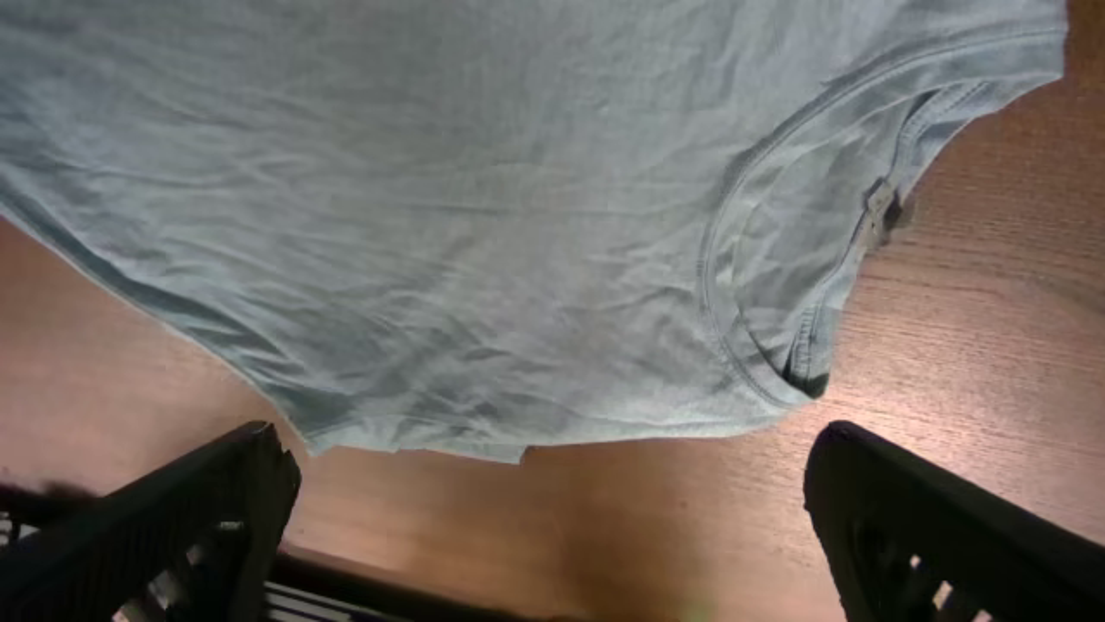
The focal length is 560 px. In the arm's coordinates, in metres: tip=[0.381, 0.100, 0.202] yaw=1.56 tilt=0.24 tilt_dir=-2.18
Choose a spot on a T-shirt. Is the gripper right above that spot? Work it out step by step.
T-shirt: pixel (501, 215)
Spot straight below the gripper: (631, 259)
Gap right in the picture ≈ -0.070 m
Gap up in the picture ≈ 0.021 m
Picture right, in the arm's axes = (cos(yaw), sin(yaw)) = (cos(1.56), sin(1.56)) = (0.011, 1.000)
Picture up, in the arm's axes = (-sin(yaw), cos(yaw)) = (-1.000, 0.011)
Move = gap right · picture right + gap up · picture up = -0.070 · (0.011, 1.000) + 0.021 · (-1.000, 0.011) = (-0.022, -0.070) m
New position = tip + move = (0.381, 0.100) + (-0.022, -0.070) = (0.359, 0.030) m
Distance to move = √((-0.022)² + (-0.070)²) = 0.073 m
Lined up (within 0.02 m)? 0.073 ≥ 0.02, so no
